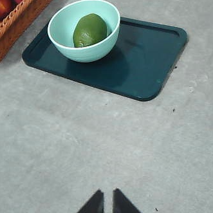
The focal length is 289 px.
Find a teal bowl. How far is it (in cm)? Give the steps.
Position in the image: (64, 39)
Edge pixels: (48, 28), (118, 32)
Apparent span = √((118 − 48)² + (32 − 28)²) = 70 px
Real span ≈ 11.3 cm
Depth = focal length × real span ÷ apparent span = 289 × 11.3 ÷ 70 = 46.7 cm
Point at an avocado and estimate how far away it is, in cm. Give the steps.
Position in the image: (89, 30)
Edge pixels: (73, 32), (106, 27)
Apparent span = √((106 − 73)² + (32 − 27)²) = 33 px
Real span ≈ 5.2 cm
Depth = focal length × real span ÷ apparent span = 289 × 5.2 ÷ 33 = 45.5 cm
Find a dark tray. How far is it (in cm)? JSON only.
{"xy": [150, 63], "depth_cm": 47.7}
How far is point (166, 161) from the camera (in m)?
0.384
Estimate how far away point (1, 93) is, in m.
0.497
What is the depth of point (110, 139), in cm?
41.6
